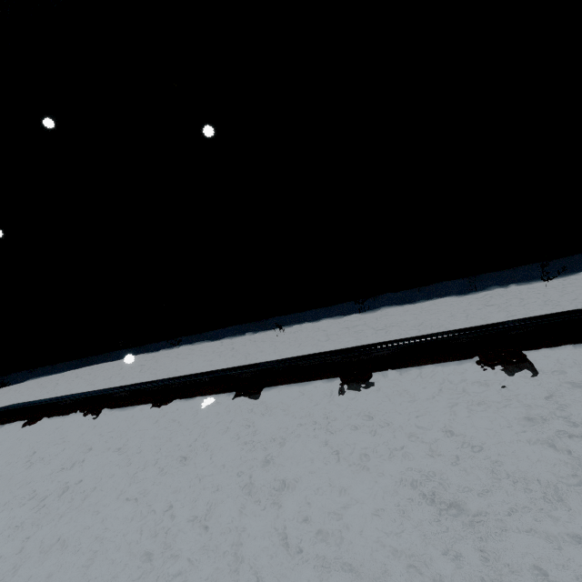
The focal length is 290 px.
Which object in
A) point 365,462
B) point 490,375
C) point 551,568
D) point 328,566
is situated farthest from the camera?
point 490,375

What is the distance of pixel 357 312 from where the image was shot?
12.0 feet

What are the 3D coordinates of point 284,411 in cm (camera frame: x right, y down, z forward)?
(-5, 89, 214)

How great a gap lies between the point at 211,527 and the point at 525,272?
12.2 ft

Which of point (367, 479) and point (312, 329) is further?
point (312, 329)

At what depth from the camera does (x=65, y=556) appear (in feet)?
5.31

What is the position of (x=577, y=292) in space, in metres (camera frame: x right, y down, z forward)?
(2.35, 0.01, 2.38)

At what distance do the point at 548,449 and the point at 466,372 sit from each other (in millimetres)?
610

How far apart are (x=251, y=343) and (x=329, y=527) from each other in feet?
7.67

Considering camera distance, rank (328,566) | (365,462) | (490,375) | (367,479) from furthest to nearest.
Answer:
(490,375) → (365,462) → (367,479) → (328,566)

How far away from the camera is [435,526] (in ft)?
3.92

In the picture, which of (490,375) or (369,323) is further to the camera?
(369,323)

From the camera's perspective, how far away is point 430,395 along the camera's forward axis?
184cm

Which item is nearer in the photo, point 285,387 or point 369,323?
point 285,387

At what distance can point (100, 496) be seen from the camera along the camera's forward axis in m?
1.95

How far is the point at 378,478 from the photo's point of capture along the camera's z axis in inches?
57.2

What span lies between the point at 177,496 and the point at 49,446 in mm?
1853

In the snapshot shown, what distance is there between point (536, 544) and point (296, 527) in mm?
936

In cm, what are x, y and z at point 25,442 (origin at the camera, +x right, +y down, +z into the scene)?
(-266, 151, 291)

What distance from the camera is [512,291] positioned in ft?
9.13

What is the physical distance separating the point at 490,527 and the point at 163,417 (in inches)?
93.0

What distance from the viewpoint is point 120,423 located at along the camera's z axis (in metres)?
2.71

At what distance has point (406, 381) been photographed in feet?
6.67
